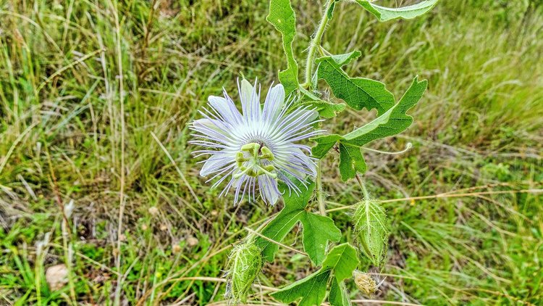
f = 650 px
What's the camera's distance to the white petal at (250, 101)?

Approx. 315 millimeters.

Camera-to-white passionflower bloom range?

Approx. 321 millimeters.

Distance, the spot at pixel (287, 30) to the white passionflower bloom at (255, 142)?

Approx. 56 millimeters.

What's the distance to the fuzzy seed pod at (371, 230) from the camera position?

Approx. 308 millimeters.

